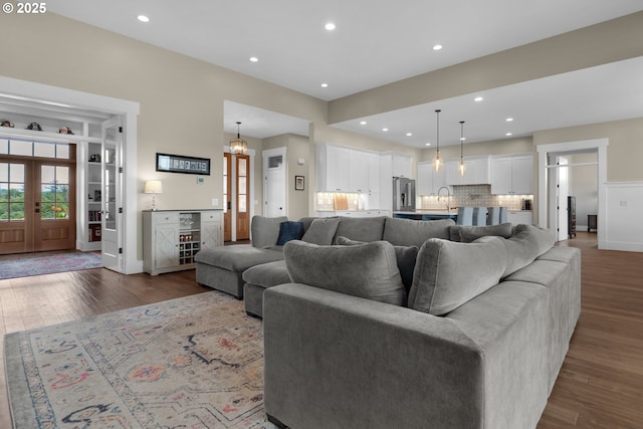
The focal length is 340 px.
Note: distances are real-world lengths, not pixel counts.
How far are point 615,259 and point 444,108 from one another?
4.14 meters

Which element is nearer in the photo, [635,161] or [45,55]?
[45,55]

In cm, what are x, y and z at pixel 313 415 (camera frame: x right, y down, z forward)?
(-3, 83, 139)

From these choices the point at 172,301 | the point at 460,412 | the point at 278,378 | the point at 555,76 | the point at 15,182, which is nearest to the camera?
the point at 460,412

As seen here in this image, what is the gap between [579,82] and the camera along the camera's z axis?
516 centimetres

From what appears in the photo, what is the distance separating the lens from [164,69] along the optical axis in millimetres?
5262

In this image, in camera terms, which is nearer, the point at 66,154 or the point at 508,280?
the point at 508,280

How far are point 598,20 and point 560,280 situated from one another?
441 cm

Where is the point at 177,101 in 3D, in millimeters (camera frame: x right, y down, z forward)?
(-2329, -1818, 5430)

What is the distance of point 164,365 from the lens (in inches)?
86.8

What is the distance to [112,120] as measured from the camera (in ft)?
17.3

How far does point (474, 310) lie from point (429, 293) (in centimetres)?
18

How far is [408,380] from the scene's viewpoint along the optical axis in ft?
3.58

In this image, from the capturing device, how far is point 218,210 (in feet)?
18.8

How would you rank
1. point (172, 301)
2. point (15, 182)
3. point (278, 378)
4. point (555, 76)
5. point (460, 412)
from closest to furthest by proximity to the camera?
point (460, 412) < point (278, 378) < point (172, 301) < point (555, 76) < point (15, 182)

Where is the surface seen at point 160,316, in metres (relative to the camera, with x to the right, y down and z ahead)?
(-1.50, 0.95, 3.12)

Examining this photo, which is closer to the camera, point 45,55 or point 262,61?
point 45,55

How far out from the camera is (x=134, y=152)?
16.4 feet

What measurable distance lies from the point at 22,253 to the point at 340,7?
7881 mm

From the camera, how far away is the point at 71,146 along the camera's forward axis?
25.2ft

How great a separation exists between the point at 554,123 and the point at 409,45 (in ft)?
15.4

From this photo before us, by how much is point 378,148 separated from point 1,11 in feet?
25.2

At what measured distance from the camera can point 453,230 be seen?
120 inches
